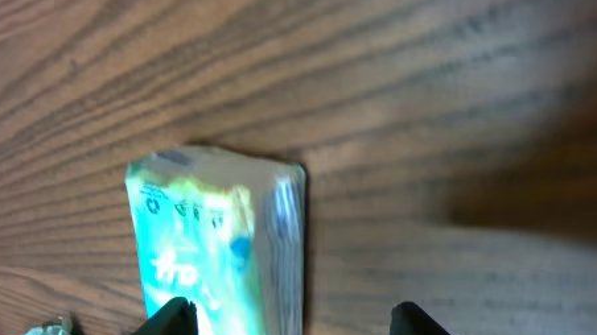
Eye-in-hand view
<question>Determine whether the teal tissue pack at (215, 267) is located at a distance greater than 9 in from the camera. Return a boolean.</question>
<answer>false</answer>
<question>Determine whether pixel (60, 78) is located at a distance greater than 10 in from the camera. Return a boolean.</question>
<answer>false</answer>
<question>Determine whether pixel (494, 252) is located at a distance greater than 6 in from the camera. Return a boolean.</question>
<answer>false</answer>
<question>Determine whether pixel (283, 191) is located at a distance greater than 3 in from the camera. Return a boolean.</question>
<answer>true</answer>
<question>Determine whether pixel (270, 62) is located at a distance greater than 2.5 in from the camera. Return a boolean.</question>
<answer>true</answer>
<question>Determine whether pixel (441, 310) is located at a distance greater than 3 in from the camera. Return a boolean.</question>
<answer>true</answer>
